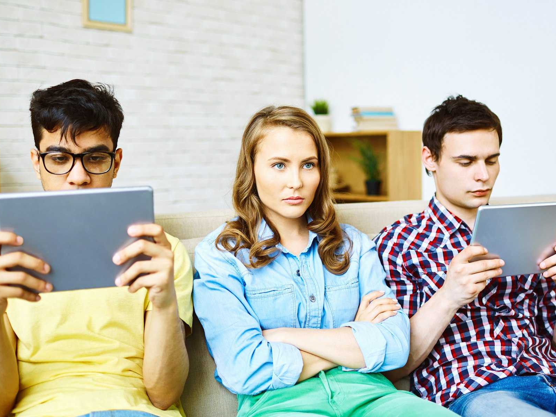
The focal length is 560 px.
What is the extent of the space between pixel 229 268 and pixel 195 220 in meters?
0.38

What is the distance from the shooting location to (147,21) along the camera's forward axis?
376cm

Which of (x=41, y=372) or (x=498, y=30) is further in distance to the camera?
(x=498, y=30)

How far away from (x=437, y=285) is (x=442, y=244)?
11cm

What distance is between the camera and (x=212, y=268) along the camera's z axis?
133 cm

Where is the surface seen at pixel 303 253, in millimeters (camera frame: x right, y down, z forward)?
(65, 115, 1411)

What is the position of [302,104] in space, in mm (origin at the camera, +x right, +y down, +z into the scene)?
(203, -871, 4652)

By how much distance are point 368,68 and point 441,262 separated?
273 cm

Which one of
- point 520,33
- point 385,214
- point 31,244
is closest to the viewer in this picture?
point 31,244

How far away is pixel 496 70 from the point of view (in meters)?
3.09

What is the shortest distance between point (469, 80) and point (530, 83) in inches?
15.3

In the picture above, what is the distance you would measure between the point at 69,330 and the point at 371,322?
68cm

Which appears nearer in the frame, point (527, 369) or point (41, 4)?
point (527, 369)

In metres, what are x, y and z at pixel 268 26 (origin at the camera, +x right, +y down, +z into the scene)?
(-0.07, -1.43, 4.38)

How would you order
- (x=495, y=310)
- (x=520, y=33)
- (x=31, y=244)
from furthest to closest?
1. (x=520, y=33)
2. (x=495, y=310)
3. (x=31, y=244)

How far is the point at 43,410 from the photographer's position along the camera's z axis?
1102 mm

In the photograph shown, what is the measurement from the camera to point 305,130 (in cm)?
140

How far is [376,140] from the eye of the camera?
12.6 ft

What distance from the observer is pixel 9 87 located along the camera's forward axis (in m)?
3.28

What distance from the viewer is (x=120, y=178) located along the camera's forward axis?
12.1 feet

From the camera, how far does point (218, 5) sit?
4.09m

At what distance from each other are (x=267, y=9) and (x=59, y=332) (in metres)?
3.66

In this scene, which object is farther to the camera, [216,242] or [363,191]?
[363,191]
